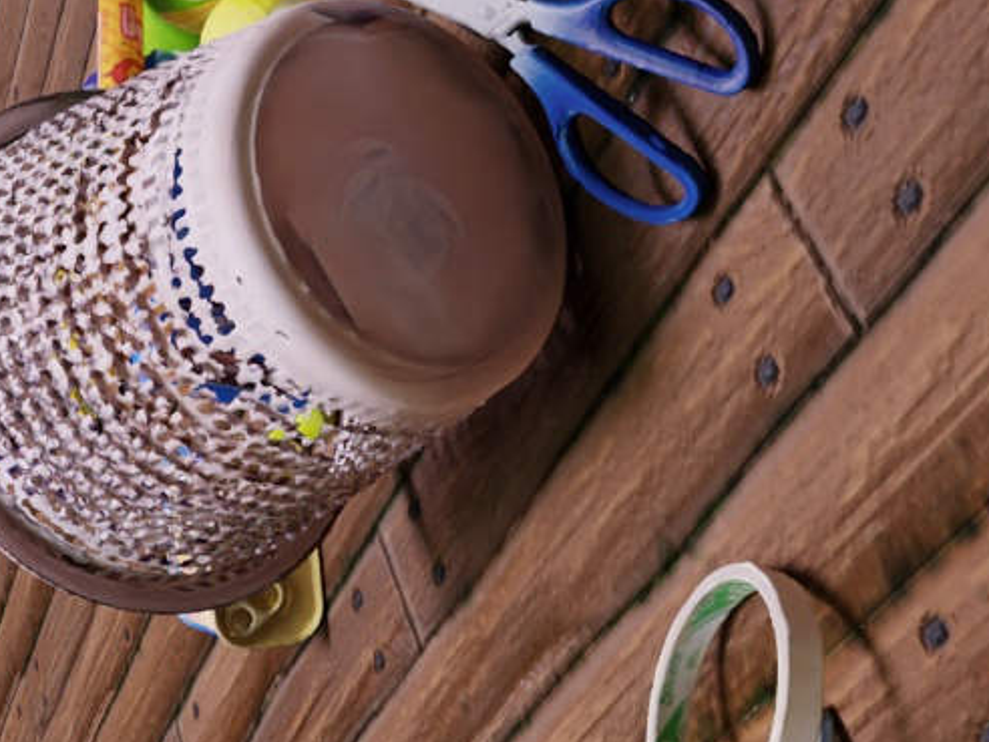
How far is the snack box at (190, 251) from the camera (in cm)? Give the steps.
Opposite edges: (169, 63), (284, 423)
True span ≈ 17.1 cm
Span in pixels = √((284 - 169)² + (423 - 63)²) = 378 px
Focal length ≈ 1840 px
Distance from the camera = focal length · true span / span in pixels = 1840 · 17.1 / 378 = 83.2 cm
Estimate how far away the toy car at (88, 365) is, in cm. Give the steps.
Opposite edges: (67, 266), (96, 434)
True span ≈ 10.8 cm
Span in pixels = √((96 - 67)² + (434 - 266)²) = 170 px
Distance from the camera = focal length · true span / span in pixels = 1840 · 10.8 / 170 = 116.9 cm
